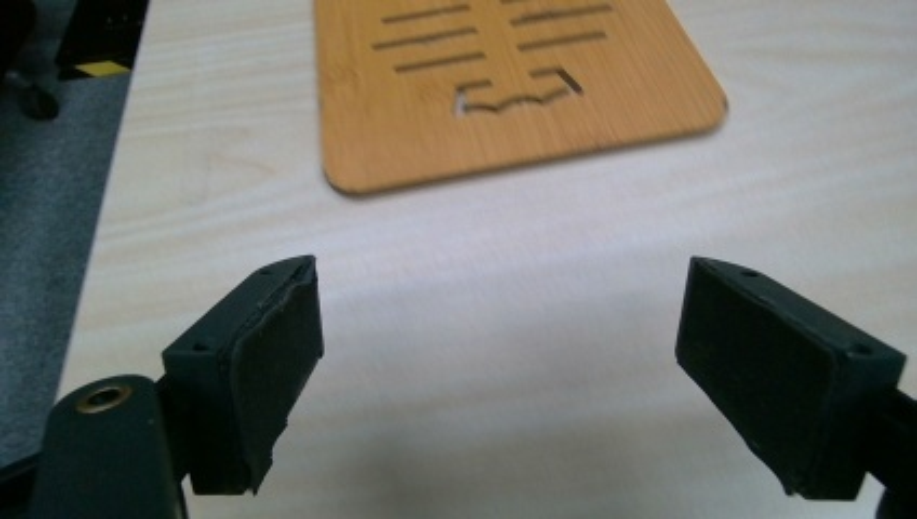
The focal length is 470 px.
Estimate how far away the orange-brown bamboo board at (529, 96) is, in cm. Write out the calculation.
True span ≈ 14.8 cm
Endpoints: (321, 96), (723, 96)
Span in pixels = 723 - 321 = 402 px
Distance = focal length * true span / span in pixels = 470 * 14.8 / 402 = 17.3 cm
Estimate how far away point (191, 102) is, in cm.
18.0
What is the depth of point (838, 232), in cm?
14.4
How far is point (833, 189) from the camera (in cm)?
15.1
